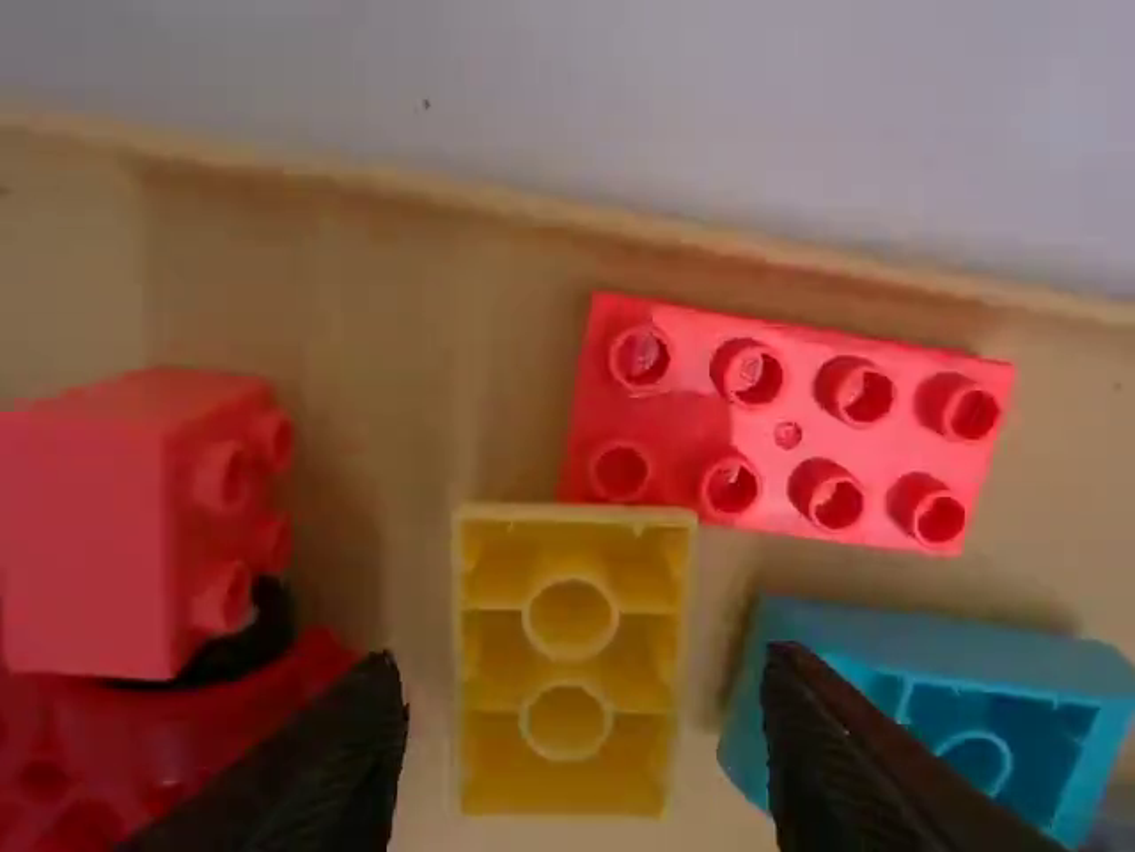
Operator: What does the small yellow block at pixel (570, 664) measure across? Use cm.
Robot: 3.1 cm
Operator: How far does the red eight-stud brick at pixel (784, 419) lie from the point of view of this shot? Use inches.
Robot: 4.0 in
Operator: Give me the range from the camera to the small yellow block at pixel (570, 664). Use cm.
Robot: 9.8 cm
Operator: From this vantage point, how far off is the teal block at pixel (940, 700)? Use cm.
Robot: 10.3 cm
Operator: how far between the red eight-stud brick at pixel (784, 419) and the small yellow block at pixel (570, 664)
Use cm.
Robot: 4.7 cm
